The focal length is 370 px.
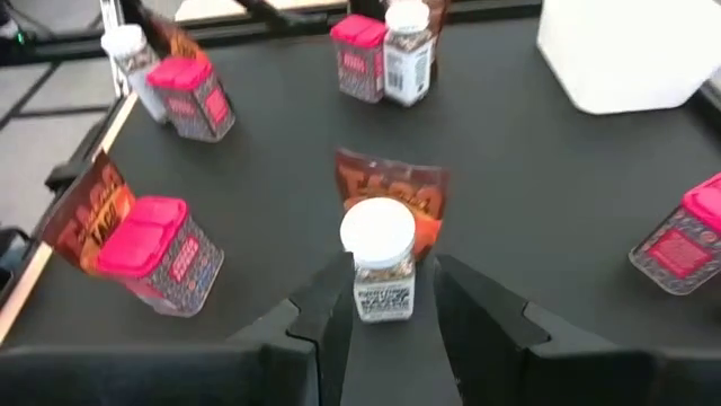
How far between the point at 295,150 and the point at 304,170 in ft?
0.120

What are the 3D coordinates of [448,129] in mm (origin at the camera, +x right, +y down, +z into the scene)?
(101, -87, 425)

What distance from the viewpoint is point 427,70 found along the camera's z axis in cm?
43.4

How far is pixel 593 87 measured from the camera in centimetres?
41.1

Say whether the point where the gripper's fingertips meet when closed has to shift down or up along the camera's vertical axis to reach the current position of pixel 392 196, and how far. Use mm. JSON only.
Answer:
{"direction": "up", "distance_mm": 23}

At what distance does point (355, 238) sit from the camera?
0.720 ft

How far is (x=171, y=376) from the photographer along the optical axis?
1.36 inches

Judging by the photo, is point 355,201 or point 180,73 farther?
point 180,73

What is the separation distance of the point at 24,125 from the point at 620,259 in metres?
2.451

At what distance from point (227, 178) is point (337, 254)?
0.165 metres

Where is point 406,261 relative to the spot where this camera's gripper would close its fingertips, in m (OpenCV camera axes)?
(0.016, 0.017, 0.117)

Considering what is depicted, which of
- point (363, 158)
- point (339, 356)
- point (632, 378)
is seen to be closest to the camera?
point (632, 378)

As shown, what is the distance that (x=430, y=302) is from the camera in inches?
11.82

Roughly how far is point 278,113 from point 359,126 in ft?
0.366

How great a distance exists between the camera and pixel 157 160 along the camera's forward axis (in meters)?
0.437

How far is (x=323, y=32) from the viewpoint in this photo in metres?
0.584

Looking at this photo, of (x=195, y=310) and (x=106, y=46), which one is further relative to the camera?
(x=106, y=46)

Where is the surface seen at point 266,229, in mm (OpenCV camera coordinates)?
(-95, 25, 361)

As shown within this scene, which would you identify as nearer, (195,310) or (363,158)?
(363,158)

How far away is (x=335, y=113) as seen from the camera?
461mm

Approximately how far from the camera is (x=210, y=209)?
1.254 feet

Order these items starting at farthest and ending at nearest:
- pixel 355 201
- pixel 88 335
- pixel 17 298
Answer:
1. pixel 17 298
2. pixel 88 335
3. pixel 355 201

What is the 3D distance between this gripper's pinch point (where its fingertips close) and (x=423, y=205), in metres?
0.139

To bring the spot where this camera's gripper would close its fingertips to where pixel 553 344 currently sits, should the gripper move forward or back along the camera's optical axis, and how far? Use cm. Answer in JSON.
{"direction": "back", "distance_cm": 5.3}

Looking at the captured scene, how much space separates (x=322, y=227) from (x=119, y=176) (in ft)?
0.574

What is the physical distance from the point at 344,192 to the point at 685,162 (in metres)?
0.356

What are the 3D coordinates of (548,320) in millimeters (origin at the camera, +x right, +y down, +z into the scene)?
(33, 21, 65)
